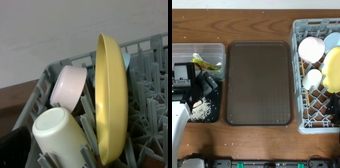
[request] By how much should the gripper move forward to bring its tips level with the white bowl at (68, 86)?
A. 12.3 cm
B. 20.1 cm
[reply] B.
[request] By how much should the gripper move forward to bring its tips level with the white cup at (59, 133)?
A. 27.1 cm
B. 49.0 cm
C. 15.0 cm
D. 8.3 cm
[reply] D.
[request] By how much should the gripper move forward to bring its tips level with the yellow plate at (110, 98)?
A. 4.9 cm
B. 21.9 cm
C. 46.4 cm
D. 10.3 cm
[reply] A.
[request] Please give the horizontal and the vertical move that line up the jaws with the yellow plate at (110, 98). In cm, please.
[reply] 0.8 cm right / 0.1 cm up.
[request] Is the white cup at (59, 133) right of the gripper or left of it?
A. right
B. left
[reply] B.
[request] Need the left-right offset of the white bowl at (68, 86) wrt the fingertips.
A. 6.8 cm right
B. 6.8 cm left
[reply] B.
